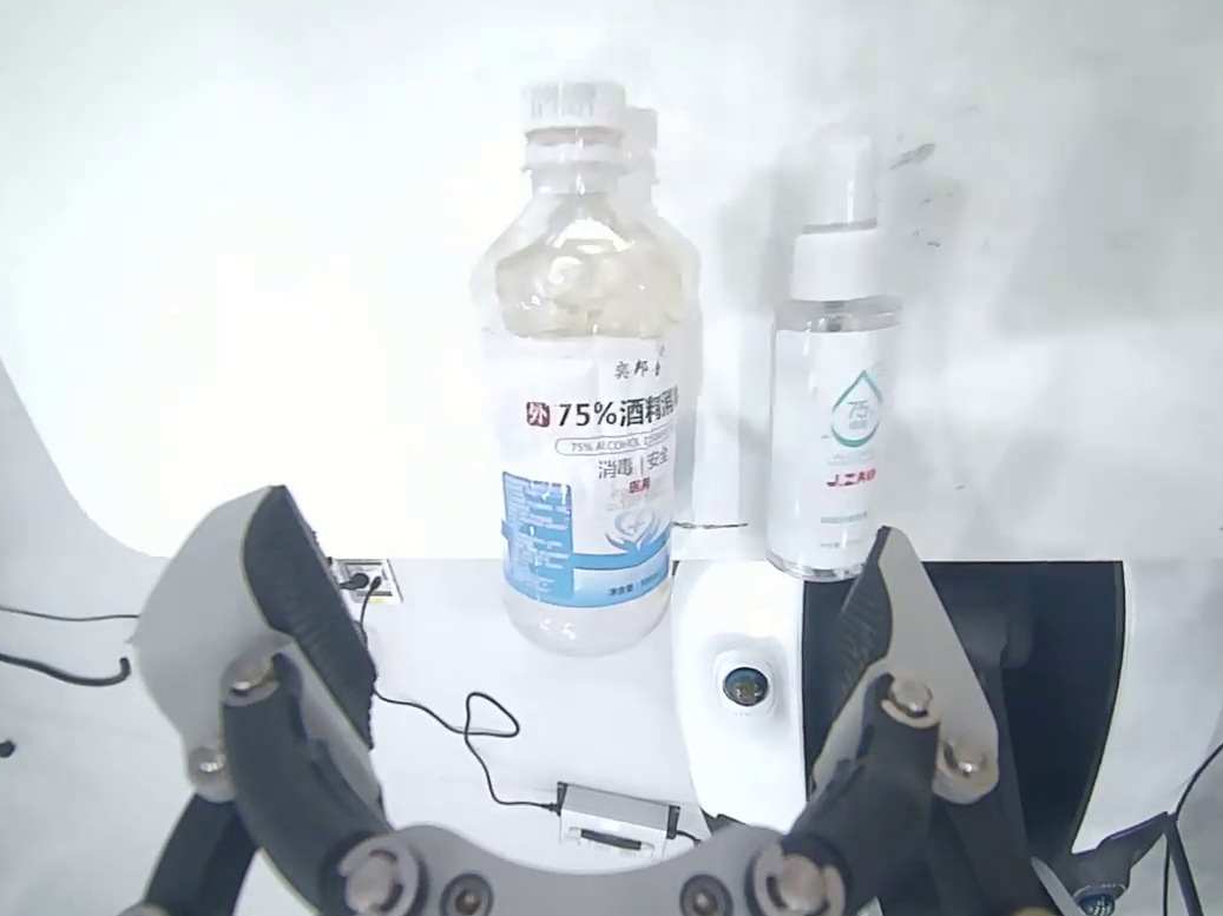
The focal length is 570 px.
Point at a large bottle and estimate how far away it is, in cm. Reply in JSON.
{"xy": [592, 446], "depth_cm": 16.8}
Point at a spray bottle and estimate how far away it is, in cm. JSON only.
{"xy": [832, 430], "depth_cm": 17.5}
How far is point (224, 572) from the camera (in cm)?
9.1
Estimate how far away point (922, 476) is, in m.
0.215
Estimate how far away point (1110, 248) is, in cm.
16.8
